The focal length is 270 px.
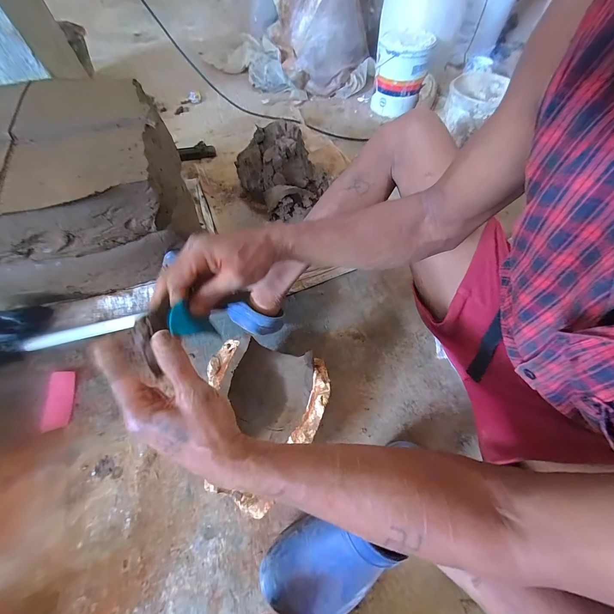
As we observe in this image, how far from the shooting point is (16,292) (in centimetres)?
54.2

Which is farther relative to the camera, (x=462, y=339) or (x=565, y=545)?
(x=462, y=339)

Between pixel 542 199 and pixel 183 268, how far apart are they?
1.058ft

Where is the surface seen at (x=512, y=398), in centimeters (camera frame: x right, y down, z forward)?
(28.1, 12.6, 37.1)

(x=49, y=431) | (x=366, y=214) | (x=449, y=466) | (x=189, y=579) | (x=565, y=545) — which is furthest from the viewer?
(x=49, y=431)

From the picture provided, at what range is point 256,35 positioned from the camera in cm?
119.9

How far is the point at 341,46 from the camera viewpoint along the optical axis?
1.03 m

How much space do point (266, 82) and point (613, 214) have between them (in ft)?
4.35

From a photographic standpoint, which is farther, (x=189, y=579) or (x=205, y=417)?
(x=189, y=579)

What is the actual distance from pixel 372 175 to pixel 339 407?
0.44 m

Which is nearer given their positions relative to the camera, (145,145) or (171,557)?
(171,557)

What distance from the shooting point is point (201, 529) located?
40.6 centimetres

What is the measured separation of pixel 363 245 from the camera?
34.6 centimetres

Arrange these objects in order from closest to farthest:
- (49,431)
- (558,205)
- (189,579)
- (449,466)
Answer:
(558,205) → (449,466) → (189,579) → (49,431)

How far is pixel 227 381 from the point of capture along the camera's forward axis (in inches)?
17.26

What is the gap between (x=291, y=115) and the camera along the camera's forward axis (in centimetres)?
99.4

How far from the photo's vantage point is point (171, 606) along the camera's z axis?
0.37 m

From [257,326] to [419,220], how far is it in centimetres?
32.1

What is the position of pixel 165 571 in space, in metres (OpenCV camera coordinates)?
(-0.201, 0.375, 0.383)

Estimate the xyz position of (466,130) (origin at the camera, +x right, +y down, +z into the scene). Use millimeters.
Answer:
(423, -469, 719)

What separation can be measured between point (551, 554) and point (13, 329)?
0.81 m

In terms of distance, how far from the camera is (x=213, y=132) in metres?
0.94

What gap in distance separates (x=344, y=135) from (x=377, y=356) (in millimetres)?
790
